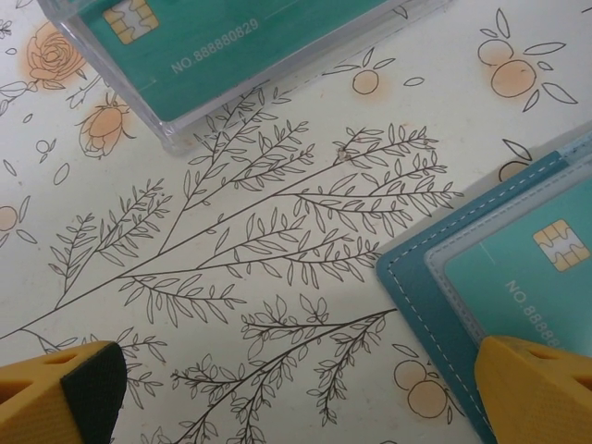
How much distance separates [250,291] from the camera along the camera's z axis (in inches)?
4.35

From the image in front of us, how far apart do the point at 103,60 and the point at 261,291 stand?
0.077 metres

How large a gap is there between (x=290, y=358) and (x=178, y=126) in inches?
3.11

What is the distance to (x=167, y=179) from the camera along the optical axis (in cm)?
12.1

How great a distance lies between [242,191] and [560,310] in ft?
0.301

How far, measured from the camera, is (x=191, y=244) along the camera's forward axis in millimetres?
116

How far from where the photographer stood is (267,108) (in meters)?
0.119

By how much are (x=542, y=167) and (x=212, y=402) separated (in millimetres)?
116

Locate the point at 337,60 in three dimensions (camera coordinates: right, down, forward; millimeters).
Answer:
(15, -52, 117)

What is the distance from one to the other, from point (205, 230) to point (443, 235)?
0.071 metres

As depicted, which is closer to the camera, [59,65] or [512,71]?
[512,71]

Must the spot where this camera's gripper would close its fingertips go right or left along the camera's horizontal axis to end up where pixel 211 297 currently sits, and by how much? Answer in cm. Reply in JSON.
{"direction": "left", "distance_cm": 2.7}

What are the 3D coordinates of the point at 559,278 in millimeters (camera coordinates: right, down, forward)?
(67, 14, 91)

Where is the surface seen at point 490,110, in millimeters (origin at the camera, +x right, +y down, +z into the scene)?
(59, -33, 107)

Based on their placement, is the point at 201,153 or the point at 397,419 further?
the point at 201,153

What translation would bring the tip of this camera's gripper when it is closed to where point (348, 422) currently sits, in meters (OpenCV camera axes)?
(0.014, 0.021, 0.007)

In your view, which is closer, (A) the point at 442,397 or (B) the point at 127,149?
(A) the point at 442,397

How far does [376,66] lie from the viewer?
115 mm

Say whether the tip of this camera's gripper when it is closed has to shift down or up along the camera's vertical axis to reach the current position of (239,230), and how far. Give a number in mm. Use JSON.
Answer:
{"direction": "up", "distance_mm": 32}

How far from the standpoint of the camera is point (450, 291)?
9.7 cm

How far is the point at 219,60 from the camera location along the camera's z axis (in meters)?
0.104

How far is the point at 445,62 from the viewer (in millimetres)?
112

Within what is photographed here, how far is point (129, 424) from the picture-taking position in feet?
0.362

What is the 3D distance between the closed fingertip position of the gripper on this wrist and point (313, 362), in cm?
1.3

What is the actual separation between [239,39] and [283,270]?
0.222 feet
